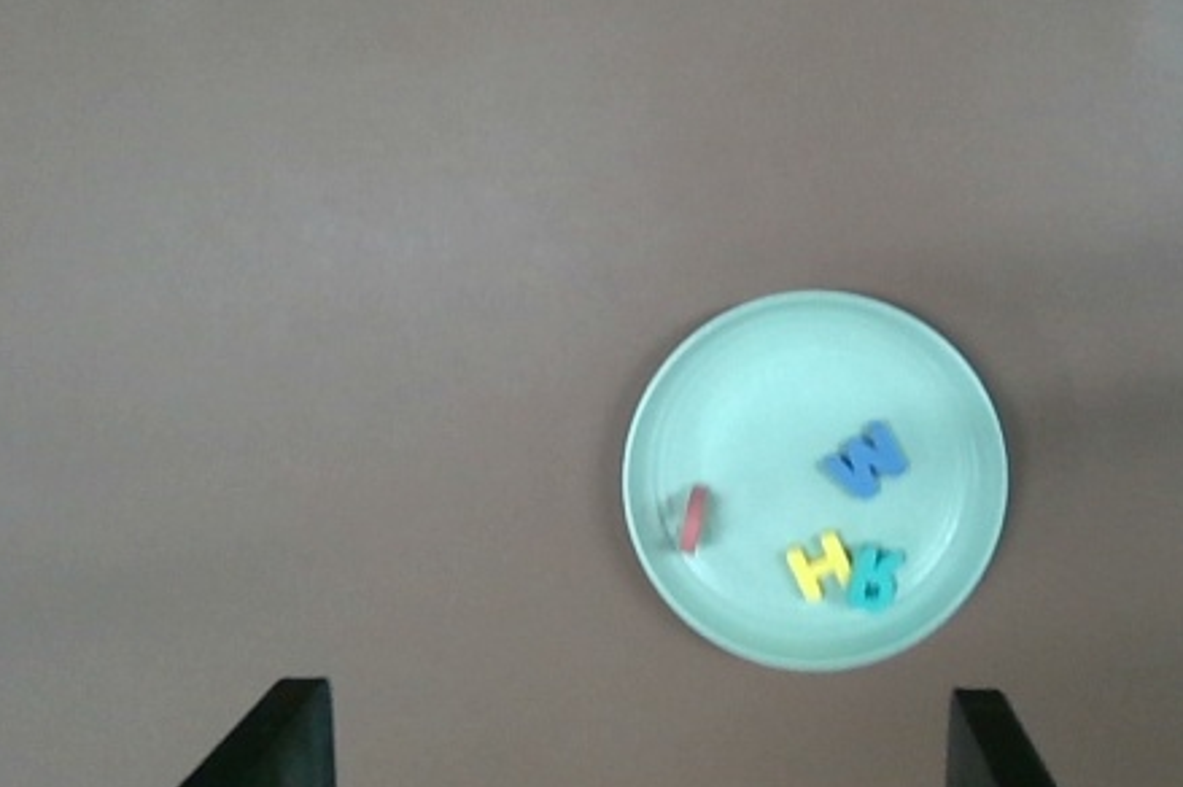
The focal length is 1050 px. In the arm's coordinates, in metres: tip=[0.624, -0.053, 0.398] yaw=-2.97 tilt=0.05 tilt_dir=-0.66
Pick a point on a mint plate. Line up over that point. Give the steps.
Mint plate: at (742, 389)
Going straight down, the gripper lands at: (714, 420)
Error right in the picture ≈ 0.015 m
Error up in the picture ≈ 0.017 m
Picture right, in the arm's axes = (cos(yaw), sin(yaw)) = (cos(-2.97), sin(-2.97)) = (-0.985, -0.171)
Picture up, in the arm's axes = (-sin(yaw), cos(yaw)) = (0.171, -0.985)
Move = error right × picture right + error up × picture up = 0.015 × (-0.985, -0.171) + 0.017 × (0.171, -0.985) = (-0.012, -0.019) m
New position = tip + move = (0.624, -0.053) + (-0.012, -0.019) = (0.612, -0.072) m
Length of the move = √((-0.012)² + (-0.019)²) = 0.022 m
Lined up to begin with (within 0.02 m)? 0.022 ≥ 0.02, so no
